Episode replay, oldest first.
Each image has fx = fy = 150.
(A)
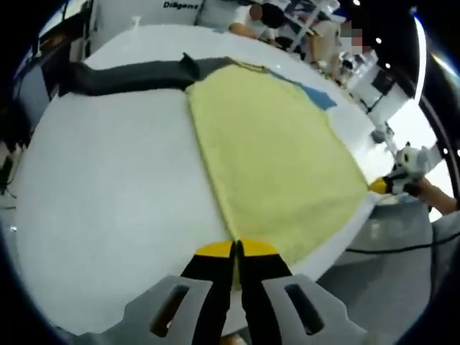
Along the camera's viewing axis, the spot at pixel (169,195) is 127 mm out.
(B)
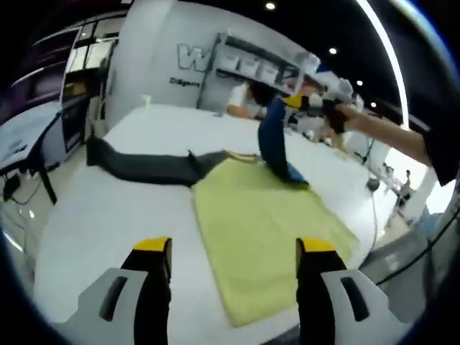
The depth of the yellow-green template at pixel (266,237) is 243 mm.
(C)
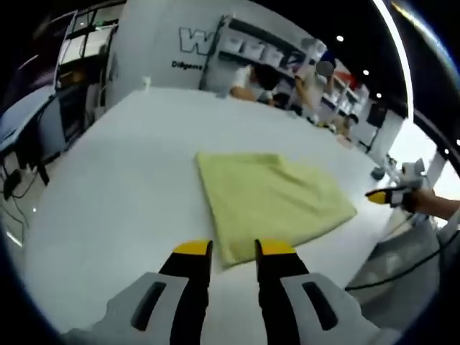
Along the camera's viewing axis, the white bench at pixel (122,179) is 198 mm out.
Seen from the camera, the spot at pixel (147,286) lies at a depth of 49 mm.
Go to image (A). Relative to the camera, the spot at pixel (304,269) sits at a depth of 134 mm.
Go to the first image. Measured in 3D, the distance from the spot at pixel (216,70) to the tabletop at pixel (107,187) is 289 mm.
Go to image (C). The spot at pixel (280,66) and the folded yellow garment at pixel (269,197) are 3303 mm apart.
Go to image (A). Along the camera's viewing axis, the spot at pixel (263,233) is 136 mm out.
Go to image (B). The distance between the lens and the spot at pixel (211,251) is 196 mm.
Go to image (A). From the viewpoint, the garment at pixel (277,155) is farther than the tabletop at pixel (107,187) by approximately 89 mm.
